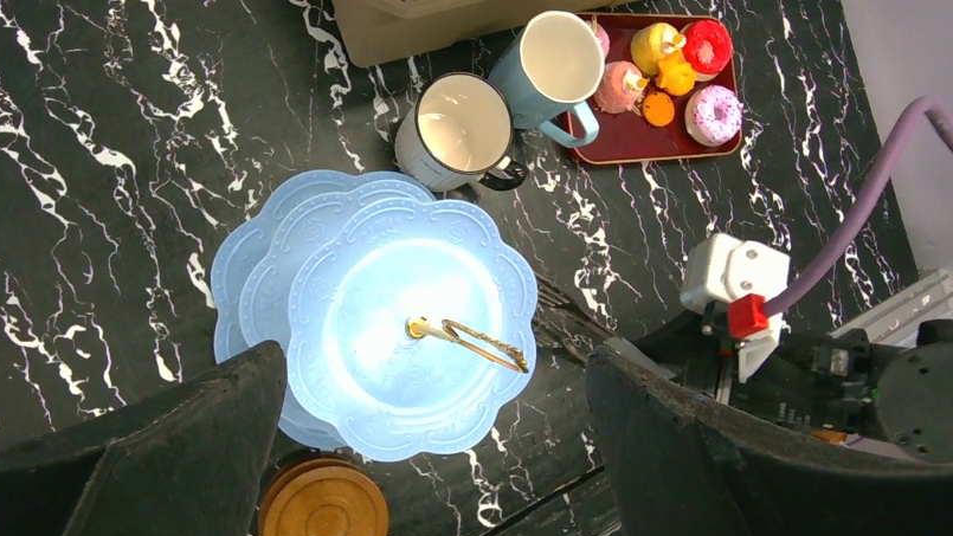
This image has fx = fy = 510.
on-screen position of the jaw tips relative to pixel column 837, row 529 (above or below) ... Above
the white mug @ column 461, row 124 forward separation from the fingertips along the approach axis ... 30.2 cm
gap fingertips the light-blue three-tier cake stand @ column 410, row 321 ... 15.7 cm
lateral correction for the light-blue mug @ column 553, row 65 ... Right
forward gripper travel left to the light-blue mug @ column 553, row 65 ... 35.5 cm
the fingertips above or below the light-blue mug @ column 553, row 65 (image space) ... Below
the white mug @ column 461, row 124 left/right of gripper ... Right
